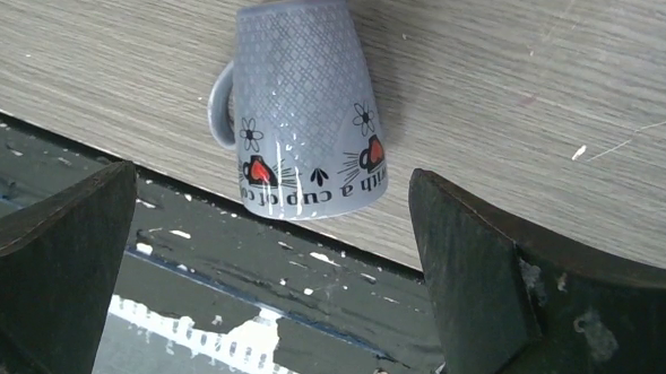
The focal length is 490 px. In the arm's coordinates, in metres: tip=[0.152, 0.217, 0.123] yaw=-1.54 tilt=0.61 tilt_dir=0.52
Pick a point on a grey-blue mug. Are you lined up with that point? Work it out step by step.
Grey-blue mug: pixel (301, 132)
Spot straight below the gripper: (309, 125)
Gap right in the picture: about -0.003 m
Gap up in the picture: about -0.003 m
Picture right, in the arm's axes = (cos(yaw), sin(yaw)) = (cos(-1.54), sin(-1.54)) = (0.031, -1.000)
Picture up, in the arm's axes = (-sin(yaw), cos(yaw)) = (1.000, 0.031)
Move = gap right * picture right + gap up * picture up = -0.003 * (0.031, -1.000) + (-0.003) * (1.000, 0.031) = (-0.003, 0.003) m
New position = tip + move = (0.152, 0.217) + (-0.003, 0.003) = (0.149, 0.220) m
Distance to move = sqrt((-0.003)^2 + 0.003^2) = 0.004 m
Lined up (within 0.02 m)? 0.004 < 0.02, so yes
